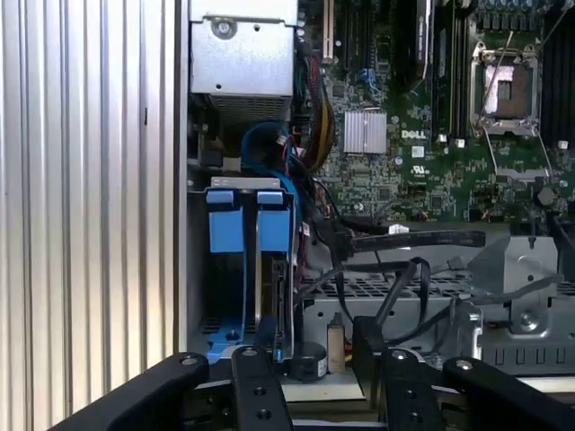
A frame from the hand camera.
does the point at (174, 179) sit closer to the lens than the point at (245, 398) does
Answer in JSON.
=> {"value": false}
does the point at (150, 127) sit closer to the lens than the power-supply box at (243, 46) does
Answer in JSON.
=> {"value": false}
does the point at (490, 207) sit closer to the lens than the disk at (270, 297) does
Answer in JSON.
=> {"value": false}
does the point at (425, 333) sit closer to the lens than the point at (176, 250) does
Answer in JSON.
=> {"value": false}
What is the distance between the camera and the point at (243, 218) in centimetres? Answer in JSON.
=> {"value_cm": 23.3}
